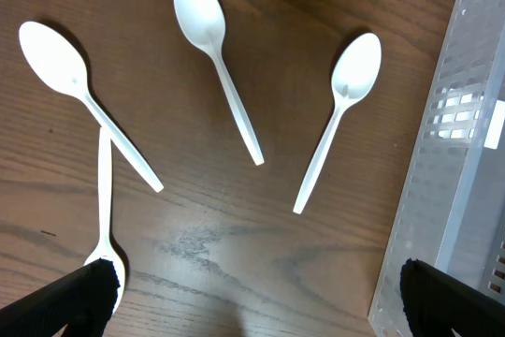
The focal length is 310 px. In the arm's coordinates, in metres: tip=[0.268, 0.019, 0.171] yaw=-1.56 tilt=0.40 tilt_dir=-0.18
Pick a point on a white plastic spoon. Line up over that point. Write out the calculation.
White plastic spoon: pixel (54, 60)
Spot straight below the gripper: (239, 192)
Offset right in the image ≈ -0.153 m
Offset up in the image ≈ 0.112 m
Image right, in the arm's axes = (cos(yaw), sin(yaw)) = (cos(-1.56), sin(-1.56)) = (0.011, -1.000)
Image up, in the arm's axes = (-sin(yaw), cos(yaw)) = (1.000, 0.011)
Move = offset right × image right + offset up × image up = -0.153 × (0.011, -1.000) + 0.112 × (1.000, 0.011) = (0.110, 0.154) m
Goal = tip + move = (0.268, 0.019) + (0.110, 0.154) = (0.378, 0.173) m
Length of the move = √(0.110² + 0.154²) = 0.189 m
Lined up to begin with (within 0.02 m)? 0.189 ≥ 0.02, so no
